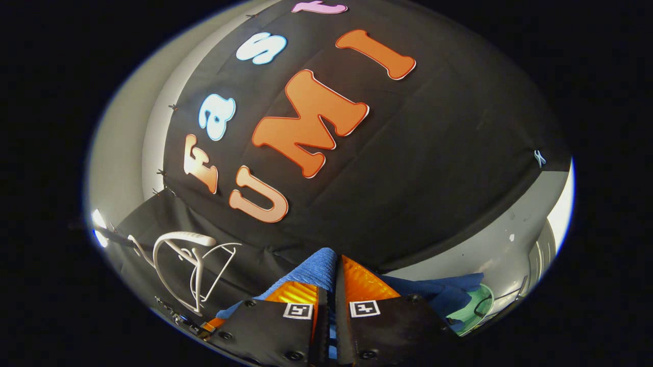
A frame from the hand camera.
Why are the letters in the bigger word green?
They aren't green; the letters in the bigger word are orange.

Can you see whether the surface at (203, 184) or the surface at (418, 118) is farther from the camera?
the surface at (203, 184)

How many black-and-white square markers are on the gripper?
Two markers

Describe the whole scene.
A fisheye view shows a dark cloth backdrop with large colourful letters spelling out words. A gripper with black and orange fingers is at the bottom, closed around some blue fabric. A white hanger-like object lies to the left, and pale surfaces show around the edges of the dark cloth.

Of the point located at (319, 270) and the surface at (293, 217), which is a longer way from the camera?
the surface at (293, 217)

